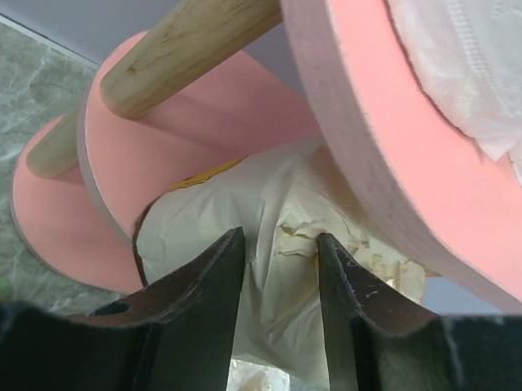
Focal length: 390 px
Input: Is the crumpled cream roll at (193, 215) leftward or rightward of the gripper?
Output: Left
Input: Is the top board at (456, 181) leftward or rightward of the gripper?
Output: Right
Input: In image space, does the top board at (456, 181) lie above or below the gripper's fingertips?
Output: Above
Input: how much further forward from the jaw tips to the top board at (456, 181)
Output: Approx. 0.3 in
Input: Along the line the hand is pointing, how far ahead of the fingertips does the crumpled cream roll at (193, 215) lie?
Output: Approx. 1.1 in
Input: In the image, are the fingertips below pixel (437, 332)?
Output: No
